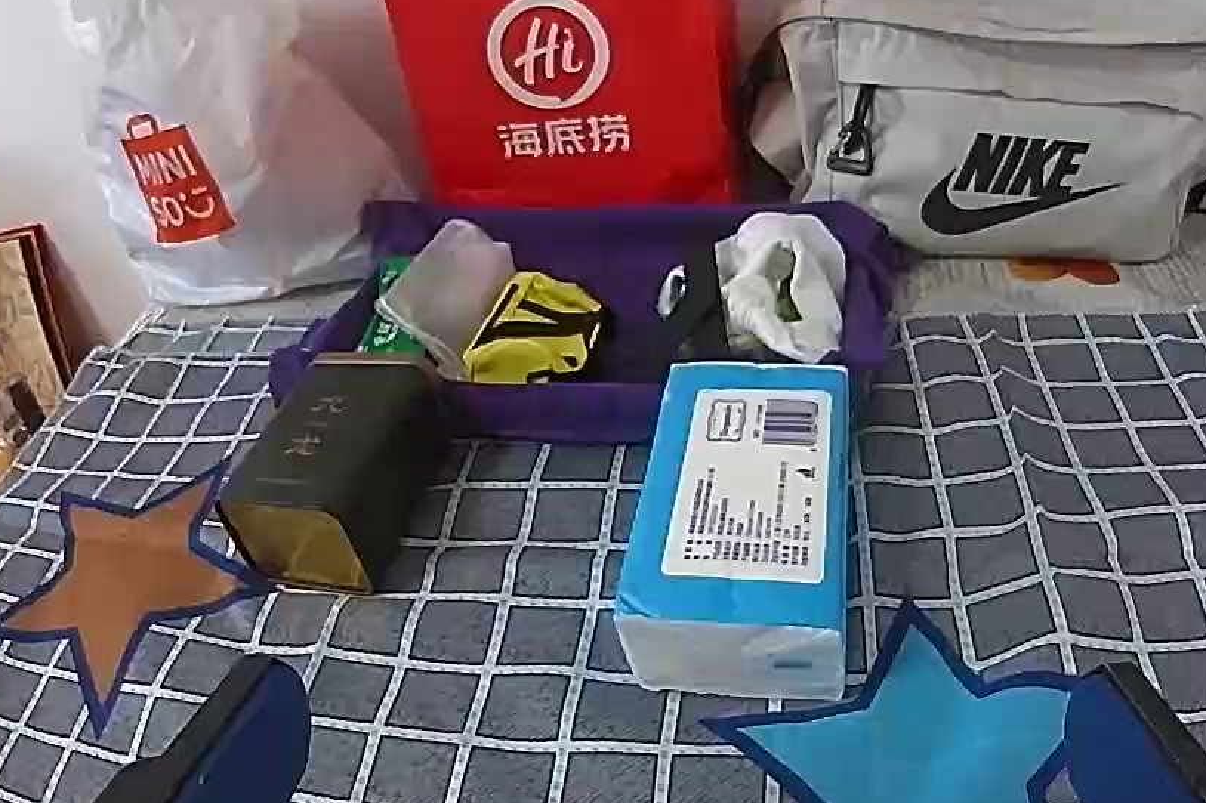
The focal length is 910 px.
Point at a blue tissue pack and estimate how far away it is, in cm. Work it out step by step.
Pixel: (731, 590)
Edge pixels: (634, 524), (848, 534)
Apparent span = √((848 − 634)² + (534 − 524)²) = 214 px
True span ≈ 8.8 cm
Depth = focal length × true span / apparent span = 910 × 8.8 / 214 = 37.4 cm
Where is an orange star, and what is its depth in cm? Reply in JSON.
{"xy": [132, 571], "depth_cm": 44.5}
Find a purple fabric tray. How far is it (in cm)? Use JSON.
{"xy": [616, 250], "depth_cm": 64.4}
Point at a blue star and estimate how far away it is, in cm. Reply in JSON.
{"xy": [921, 778], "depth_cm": 32.6}
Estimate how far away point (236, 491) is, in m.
0.407
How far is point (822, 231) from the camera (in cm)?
54.0
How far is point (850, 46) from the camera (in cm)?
57.2
